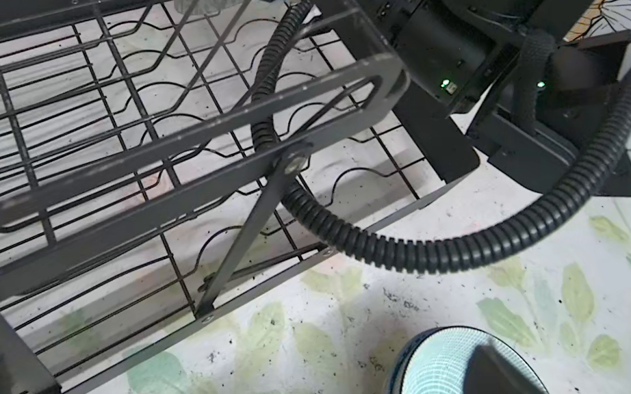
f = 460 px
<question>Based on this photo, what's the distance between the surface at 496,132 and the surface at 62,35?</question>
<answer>14.2 in.</answer>
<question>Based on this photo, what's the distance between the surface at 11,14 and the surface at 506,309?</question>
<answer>19.1 in.</answer>
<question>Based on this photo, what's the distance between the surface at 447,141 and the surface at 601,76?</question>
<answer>6.8 in.</answer>
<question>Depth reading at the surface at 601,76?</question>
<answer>10.0 in.</answer>
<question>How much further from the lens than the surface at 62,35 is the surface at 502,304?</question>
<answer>2.8 in.</answer>
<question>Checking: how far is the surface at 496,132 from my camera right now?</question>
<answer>10.6 in.</answer>
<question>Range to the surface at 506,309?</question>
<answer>17.7 in.</answer>
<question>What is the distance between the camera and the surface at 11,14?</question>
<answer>13.2 in.</answer>
